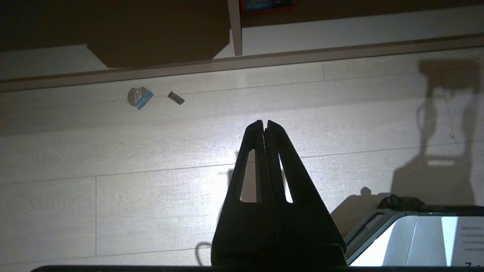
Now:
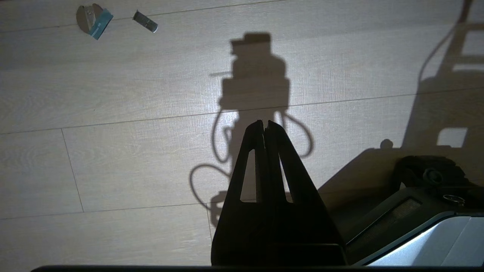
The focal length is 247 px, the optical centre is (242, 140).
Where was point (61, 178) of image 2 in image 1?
[84, 221]
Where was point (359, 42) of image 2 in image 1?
[331, 112]
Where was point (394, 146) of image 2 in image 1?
[372, 193]
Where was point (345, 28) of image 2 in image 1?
[319, 103]
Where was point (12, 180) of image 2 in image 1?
[41, 223]
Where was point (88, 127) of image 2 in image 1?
[118, 175]
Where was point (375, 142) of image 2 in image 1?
[356, 189]
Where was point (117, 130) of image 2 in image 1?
[141, 177]
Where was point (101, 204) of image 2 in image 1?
[114, 248]
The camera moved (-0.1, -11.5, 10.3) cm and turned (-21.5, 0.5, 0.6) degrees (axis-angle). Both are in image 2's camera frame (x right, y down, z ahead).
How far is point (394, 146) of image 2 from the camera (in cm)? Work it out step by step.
Same point in image 1: (372, 193)
Lens distortion: small
With the camera's turn undone = (372, 193) rotated by (21.5, -0.5, -0.6) degrees = (368, 98)
Shift in y = 98 - 146 = -48 px
Pixels from centre = 98 - 140 = -42 px
Depth = (focal length * move down - pixels from centre * move ahead) / shift = (247 * (-11.5) - (-42) * 10.3) / (-48) = (-2840.5 - (-432.6)) / (-48) = -2407.9 / (-48) = 50.2 cm
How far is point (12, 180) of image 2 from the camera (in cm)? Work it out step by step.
Same point in image 1: (41, 223)
Lens distortion: small
With the camera's turn undone = (41, 223) rotated by (21.5, -0.5, -0.6) degrees = (48, 130)
Shift in y = 130 - 180 = -50 px
Pixels from centre = 130 - 140 = -10 px
Depth = (focal length * move down - pixels from centre * move ahead) / shift = (247 * (-11.5) - (-10) * 10.3) / (-50) = (-2840.5 - (-103)) / (-50) = -2737.5 / (-50) = 54.8 cm
